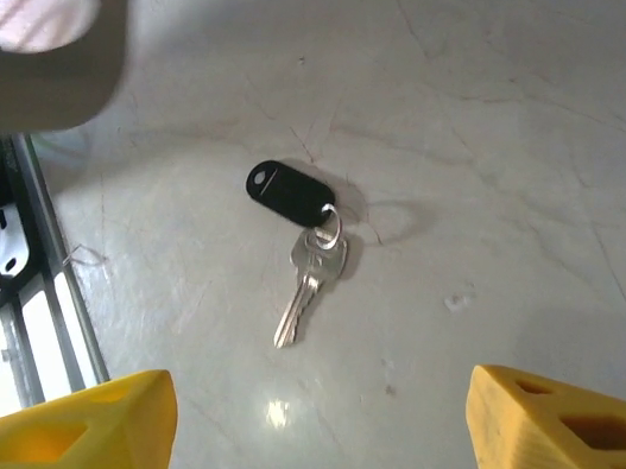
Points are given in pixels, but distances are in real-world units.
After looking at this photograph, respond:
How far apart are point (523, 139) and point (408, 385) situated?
0.334 ft

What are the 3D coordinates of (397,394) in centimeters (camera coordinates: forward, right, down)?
(17.6, 3.2, 6.0)

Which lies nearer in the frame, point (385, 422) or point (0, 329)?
point (385, 422)

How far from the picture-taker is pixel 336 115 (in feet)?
0.698

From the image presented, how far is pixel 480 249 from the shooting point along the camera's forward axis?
6.82 inches

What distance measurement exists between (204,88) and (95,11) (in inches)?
5.27

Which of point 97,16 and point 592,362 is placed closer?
point 592,362

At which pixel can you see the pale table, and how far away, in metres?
(510, 109), 0.179 metres

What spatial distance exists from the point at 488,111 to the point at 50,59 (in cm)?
30.4

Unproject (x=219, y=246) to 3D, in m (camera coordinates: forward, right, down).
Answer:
(0.227, -0.045, 0.006)

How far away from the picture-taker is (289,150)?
22.0cm

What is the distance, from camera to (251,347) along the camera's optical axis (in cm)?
20.8

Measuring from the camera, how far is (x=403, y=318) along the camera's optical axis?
18.1 cm

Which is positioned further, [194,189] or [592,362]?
[194,189]

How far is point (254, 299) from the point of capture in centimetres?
21.2

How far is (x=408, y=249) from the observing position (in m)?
0.185

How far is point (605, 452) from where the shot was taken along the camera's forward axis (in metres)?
0.061

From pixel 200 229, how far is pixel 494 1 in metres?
0.169

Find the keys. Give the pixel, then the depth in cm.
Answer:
(301, 240), 20.6 cm
